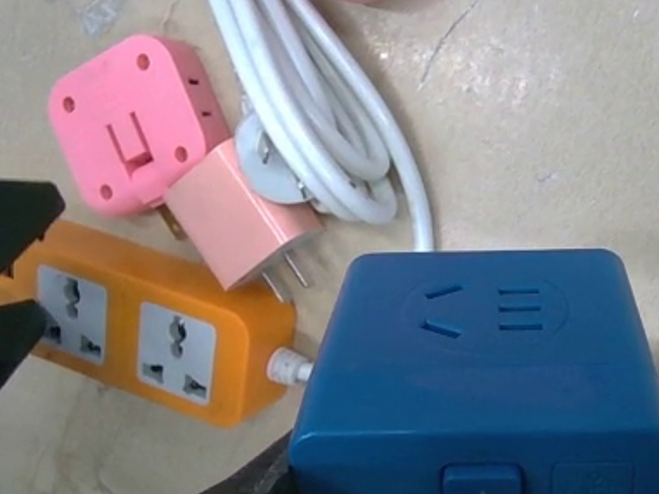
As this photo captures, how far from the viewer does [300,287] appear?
12.06 inches

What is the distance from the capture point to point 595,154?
24.2 cm

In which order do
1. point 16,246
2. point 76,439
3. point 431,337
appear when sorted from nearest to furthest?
point 431,337, point 16,246, point 76,439

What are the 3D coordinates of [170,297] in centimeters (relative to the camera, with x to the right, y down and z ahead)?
(-5.7, 2.0, 29.7)

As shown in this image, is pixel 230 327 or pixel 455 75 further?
pixel 230 327

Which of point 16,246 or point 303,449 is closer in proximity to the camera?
point 303,449

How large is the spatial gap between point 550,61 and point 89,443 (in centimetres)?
27.5

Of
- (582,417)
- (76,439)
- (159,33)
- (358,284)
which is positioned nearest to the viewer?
(582,417)

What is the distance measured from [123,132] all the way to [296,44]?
3.55 inches

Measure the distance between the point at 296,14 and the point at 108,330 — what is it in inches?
5.58

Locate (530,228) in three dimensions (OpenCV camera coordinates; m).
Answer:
(0.070, -0.007, 0.257)

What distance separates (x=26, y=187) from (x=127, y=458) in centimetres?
15.1

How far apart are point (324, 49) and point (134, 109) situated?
0.084 m

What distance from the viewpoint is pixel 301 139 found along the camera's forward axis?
0.242 meters

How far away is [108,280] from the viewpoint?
1.018 feet

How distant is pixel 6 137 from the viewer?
36.6 centimetres

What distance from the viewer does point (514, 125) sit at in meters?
0.254

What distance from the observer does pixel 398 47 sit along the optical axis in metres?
0.271

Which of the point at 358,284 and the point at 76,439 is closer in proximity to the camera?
the point at 358,284

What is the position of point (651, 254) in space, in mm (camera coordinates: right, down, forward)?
(107, 2, 237)

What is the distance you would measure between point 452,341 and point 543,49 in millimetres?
153

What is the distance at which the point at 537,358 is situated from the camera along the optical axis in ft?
0.387

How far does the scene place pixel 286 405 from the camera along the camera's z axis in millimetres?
319
